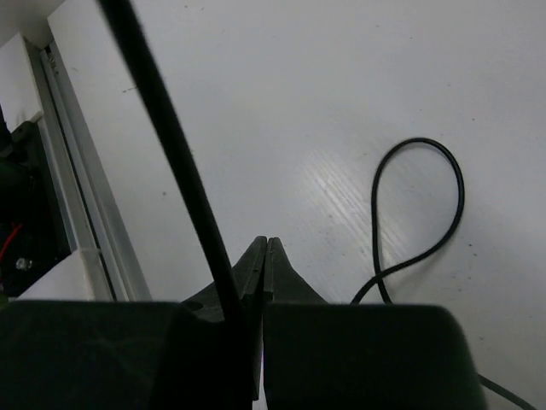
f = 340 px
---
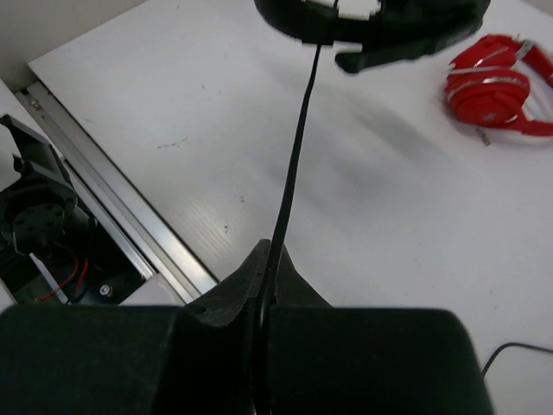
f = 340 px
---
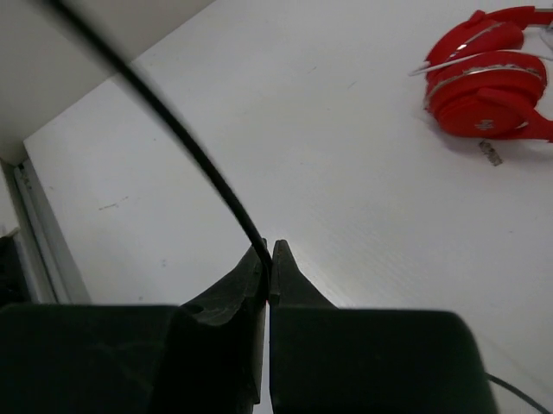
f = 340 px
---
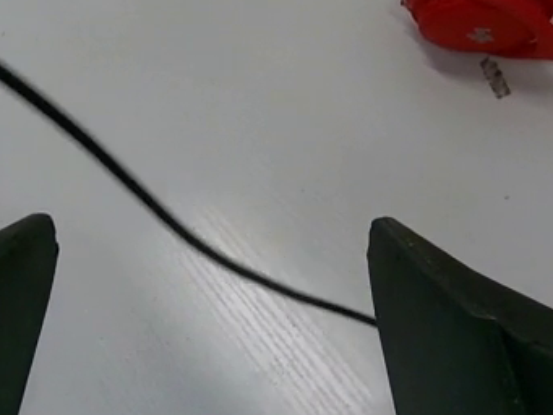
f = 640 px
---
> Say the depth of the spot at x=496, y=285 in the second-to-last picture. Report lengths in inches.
10
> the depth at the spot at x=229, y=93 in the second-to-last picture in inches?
18
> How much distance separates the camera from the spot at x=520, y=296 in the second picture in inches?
15
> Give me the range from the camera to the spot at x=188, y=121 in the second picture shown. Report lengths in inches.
18
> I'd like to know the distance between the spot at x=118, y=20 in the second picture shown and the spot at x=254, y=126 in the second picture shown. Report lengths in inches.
12
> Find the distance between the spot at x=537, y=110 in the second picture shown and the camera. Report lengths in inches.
19
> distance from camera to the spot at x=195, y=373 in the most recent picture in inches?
14
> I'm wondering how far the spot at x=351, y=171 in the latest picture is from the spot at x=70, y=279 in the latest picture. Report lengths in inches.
7
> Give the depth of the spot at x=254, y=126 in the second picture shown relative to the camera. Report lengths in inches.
18
